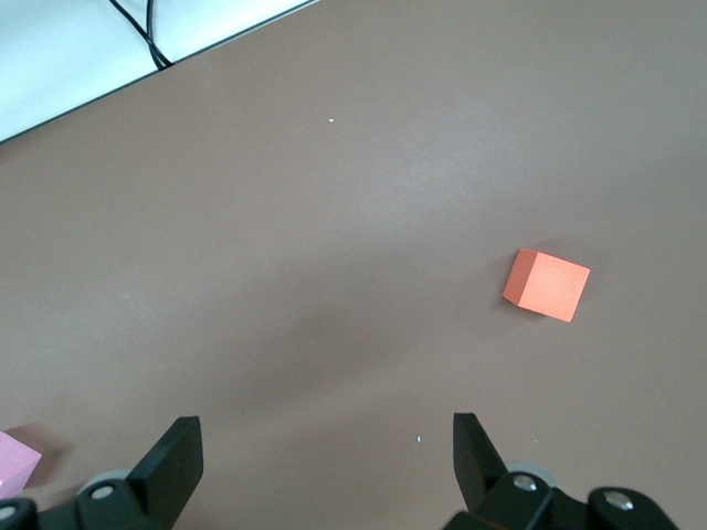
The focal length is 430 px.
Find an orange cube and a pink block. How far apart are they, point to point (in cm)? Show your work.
Orange cube: at (546, 284), depth ≈ 45.2 cm
Pink block: at (18, 458), depth ≈ 54.5 cm
Gap across the image ≈ 67.6 cm
Depth gap = 54.5 − 45.2 = 9.3 cm
Total distance = √(gap across the image² + depth gap²) = √(67.6² + 9.3²) = 68.2 cm
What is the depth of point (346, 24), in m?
0.490
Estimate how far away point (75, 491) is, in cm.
57.1
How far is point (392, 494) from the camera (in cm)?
54.8
